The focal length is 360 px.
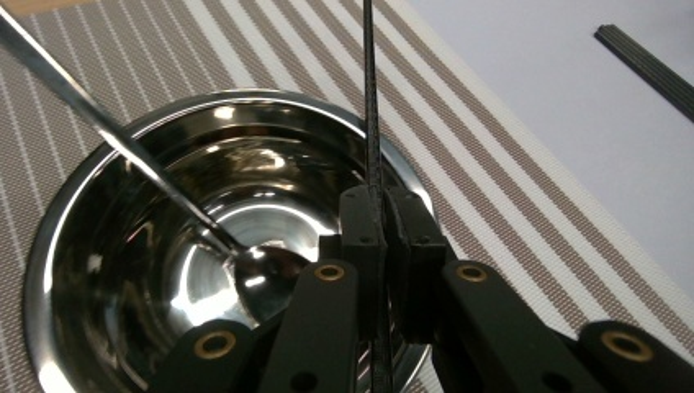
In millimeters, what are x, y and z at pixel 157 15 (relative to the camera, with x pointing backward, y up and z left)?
(-237, 122, 127)

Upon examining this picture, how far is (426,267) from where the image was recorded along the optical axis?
2.96 inches

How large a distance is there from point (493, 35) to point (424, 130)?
11.6 centimetres

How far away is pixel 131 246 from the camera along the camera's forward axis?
0.466 feet

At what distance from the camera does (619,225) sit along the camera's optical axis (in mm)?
207

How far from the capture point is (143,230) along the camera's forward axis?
14.6 cm

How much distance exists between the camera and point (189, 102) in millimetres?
145

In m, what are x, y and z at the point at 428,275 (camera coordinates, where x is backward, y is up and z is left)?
(-0.076, -0.017, -0.017)

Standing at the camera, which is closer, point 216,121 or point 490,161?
point 216,121

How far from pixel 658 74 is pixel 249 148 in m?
0.309

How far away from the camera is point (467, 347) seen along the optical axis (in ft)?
0.201

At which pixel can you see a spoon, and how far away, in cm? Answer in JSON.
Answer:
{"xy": [164, 185], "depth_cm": 13.8}

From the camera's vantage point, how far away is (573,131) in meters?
0.236

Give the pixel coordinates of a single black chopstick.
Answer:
(370, 99)

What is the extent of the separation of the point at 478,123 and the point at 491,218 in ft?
0.218

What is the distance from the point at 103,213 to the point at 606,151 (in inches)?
11.09

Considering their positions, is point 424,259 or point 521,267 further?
point 521,267

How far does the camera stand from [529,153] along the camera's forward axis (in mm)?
223

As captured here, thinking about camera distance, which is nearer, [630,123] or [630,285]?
[630,285]
